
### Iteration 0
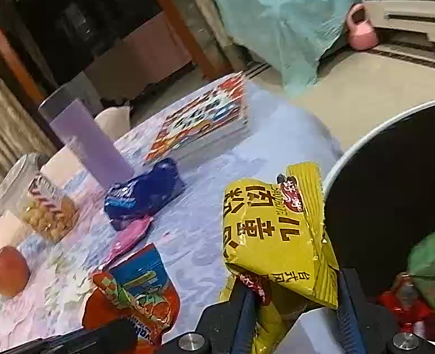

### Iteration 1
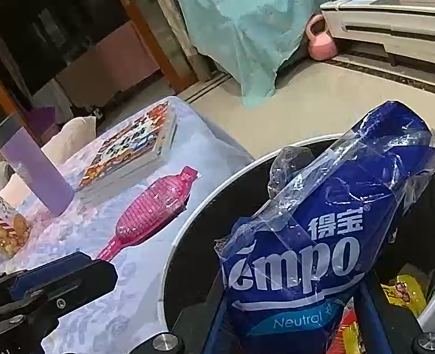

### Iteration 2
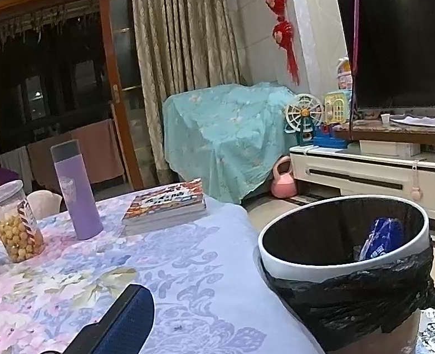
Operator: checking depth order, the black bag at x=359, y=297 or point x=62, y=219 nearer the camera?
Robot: black bag at x=359, y=297
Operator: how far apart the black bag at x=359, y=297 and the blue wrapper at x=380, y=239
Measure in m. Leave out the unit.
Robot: 0.10
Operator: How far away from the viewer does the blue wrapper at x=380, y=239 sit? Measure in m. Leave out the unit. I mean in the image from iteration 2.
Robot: 0.34
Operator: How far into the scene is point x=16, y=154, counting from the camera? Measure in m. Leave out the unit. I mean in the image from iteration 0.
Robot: 2.61
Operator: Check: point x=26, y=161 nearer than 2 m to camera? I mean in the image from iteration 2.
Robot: No.
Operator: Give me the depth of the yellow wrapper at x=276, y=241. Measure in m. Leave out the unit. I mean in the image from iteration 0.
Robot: 0.11
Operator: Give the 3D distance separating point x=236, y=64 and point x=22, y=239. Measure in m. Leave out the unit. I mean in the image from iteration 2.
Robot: 2.80
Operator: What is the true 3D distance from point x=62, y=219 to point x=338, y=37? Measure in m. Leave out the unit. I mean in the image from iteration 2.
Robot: 1.88
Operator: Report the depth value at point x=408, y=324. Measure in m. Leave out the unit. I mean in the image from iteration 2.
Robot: 0.31
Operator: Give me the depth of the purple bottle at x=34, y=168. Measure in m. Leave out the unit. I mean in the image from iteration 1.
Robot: 0.54
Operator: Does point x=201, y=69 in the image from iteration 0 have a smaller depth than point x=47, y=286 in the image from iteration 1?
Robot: No.
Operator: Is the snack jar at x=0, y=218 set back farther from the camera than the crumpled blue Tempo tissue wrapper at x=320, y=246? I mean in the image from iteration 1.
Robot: Yes.
